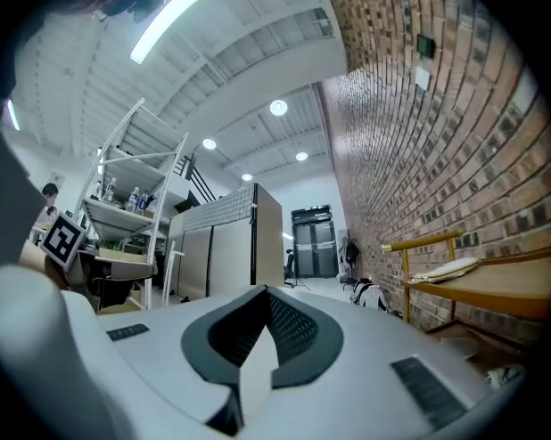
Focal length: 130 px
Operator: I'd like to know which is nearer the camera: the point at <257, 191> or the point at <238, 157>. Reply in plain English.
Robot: The point at <257, 191>.
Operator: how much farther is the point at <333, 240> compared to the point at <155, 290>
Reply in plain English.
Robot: Depth difference is 3.29 metres.
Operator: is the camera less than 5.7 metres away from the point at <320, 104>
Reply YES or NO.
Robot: YES.
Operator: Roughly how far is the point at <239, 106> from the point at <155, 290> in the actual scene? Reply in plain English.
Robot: I get 3.58 metres.
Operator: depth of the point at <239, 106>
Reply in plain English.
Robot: I'd estimate 1.40 metres.
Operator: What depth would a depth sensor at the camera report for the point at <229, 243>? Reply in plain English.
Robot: Estimated at 1.73 metres.
